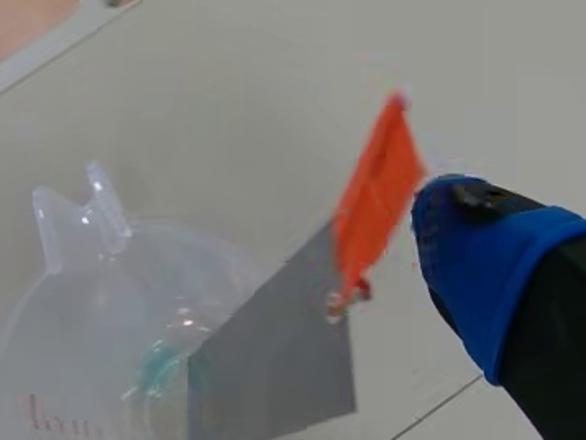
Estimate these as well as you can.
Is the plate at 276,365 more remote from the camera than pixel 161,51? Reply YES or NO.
NO
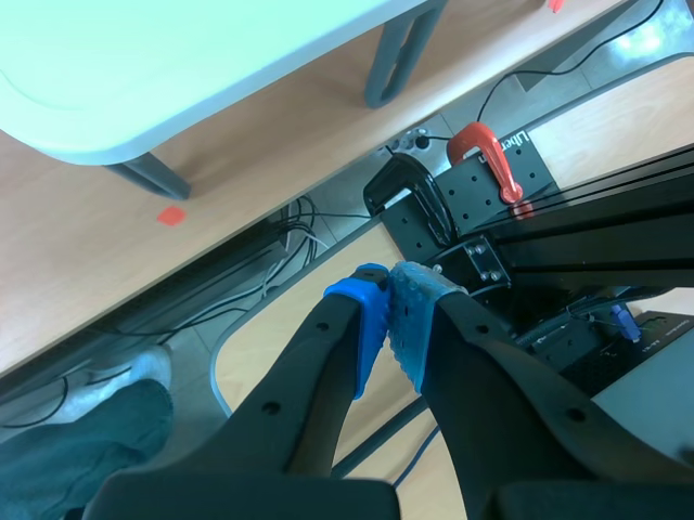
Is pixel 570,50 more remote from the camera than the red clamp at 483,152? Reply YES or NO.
YES
